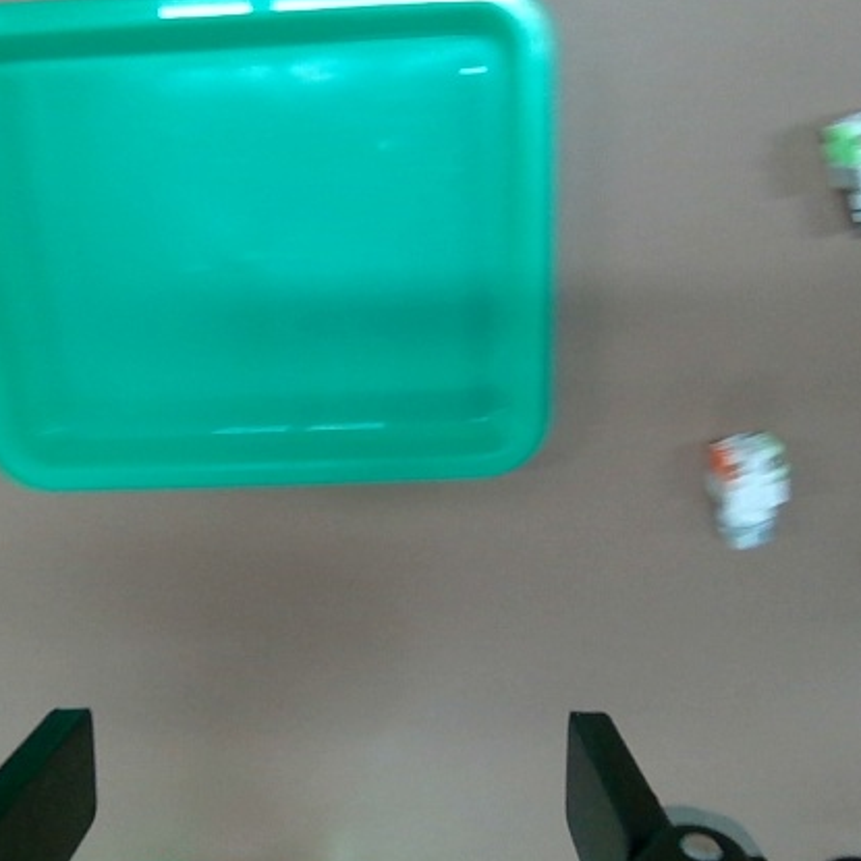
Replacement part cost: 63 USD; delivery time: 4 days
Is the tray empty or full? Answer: Empty
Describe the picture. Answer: A green tray sits on a grey-brown surface with two small, blurry, mostly white objects to its right and black gripper fingers at the bottom edge.
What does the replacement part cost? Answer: 63 USD
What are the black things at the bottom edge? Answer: Gripper fingers
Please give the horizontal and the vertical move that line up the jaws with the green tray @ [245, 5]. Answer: left: 5.9 centimetres, up: 25.1 centimetres
